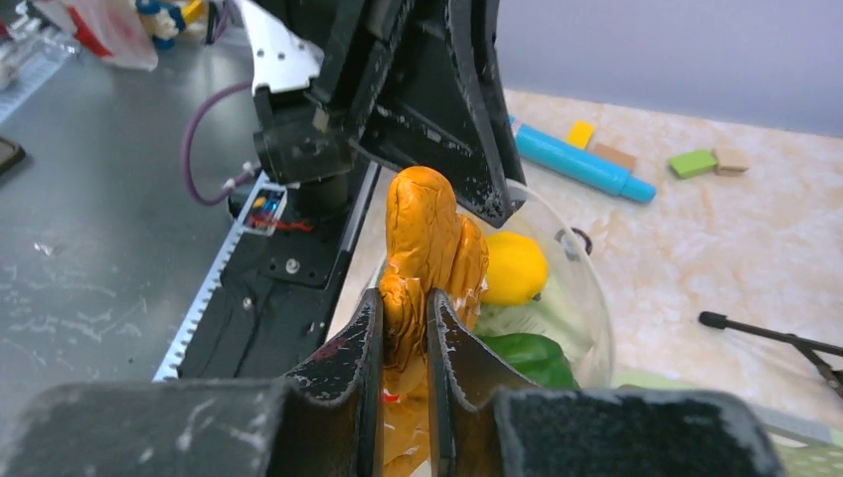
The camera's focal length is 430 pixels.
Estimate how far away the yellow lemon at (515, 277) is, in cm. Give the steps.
True size ≈ 4.6 cm
Opposite edges: (513, 306), (519, 234)
Size in the image = sqrt((519 - 513)^2 + (306 - 234)^2) = 72 px
Distance from the camera = focal length * true size / size in the image = 430 * 4.6 / 72 = 27.5 cm
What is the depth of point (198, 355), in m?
0.376
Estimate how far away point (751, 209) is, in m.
0.486
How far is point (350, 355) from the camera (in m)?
0.089
